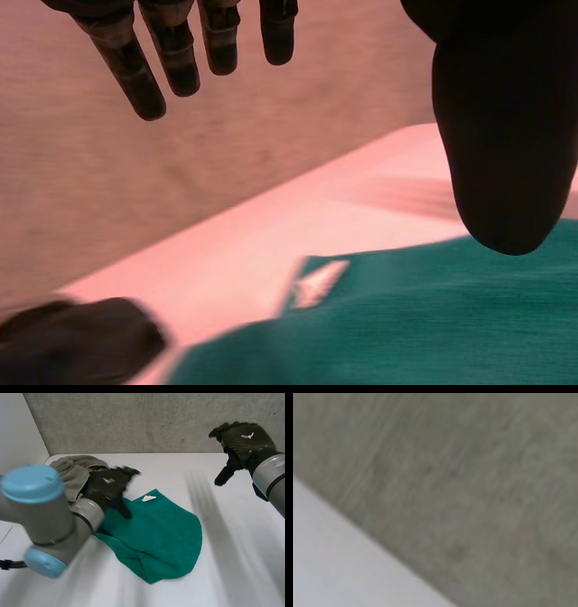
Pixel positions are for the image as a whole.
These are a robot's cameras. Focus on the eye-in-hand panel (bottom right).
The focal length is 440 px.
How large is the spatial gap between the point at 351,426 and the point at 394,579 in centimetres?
26.2

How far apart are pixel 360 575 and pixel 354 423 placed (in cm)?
26.0

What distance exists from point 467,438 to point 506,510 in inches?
4.87

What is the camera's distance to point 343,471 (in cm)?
73.6

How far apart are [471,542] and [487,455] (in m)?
0.135

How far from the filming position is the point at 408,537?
0.714 metres

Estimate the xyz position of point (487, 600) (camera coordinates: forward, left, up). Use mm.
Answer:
(685, -79, -155)

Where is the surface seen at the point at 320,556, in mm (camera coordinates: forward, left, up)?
(581, 153, -75)

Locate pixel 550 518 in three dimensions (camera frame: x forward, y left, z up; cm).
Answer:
(64.3, -16.6, -2.6)

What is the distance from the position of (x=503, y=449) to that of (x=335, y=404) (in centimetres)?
29.1

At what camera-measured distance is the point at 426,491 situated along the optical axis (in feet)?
2.286

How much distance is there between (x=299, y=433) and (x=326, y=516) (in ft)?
0.536

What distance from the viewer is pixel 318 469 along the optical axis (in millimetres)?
751

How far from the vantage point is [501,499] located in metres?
0.662

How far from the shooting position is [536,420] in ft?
2.082

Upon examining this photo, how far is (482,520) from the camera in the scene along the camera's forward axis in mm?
674

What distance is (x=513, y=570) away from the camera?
0.668 m

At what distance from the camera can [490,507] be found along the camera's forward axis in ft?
2.192
